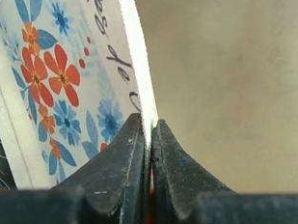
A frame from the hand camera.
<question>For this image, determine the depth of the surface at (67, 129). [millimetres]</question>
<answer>237 millimetres</answer>
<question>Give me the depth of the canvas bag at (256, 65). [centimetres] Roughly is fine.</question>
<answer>25 centimetres</answer>
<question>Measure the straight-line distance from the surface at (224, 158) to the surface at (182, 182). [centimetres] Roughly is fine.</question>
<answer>20 centimetres</answer>
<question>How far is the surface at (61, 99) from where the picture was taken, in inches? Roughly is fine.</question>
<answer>9 inches</answer>
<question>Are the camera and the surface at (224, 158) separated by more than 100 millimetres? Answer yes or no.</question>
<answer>Yes</answer>
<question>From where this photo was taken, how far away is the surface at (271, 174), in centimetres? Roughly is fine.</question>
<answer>25 centimetres</answer>
